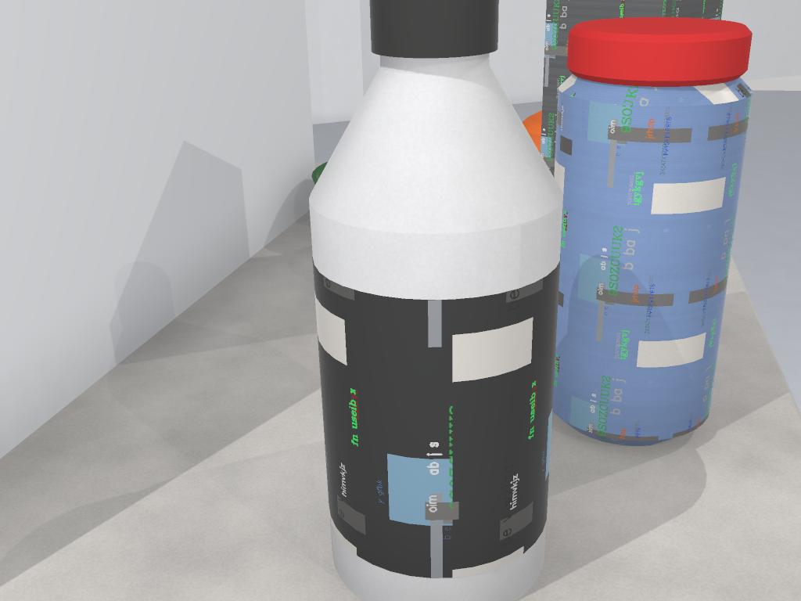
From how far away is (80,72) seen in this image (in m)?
0.338

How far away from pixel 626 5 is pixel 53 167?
0.879 feet

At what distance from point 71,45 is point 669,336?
0.244m

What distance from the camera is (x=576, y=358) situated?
0.303 meters

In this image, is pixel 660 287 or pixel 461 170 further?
pixel 660 287

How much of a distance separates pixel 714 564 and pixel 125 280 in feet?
0.856

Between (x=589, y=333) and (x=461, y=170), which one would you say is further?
(x=589, y=333)

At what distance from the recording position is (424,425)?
0.211 metres

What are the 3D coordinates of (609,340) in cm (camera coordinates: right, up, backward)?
(7.0, -1.4, -29.3)

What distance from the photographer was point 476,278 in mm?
197

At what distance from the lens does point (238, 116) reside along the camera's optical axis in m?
0.470

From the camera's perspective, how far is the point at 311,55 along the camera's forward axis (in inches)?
154.13

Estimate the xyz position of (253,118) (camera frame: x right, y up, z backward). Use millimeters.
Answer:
(-83, 102, -488)

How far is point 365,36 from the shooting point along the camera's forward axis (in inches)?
101.16

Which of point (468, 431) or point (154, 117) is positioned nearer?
point (468, 431)

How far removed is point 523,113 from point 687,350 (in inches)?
157.05

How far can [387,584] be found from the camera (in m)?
0.235
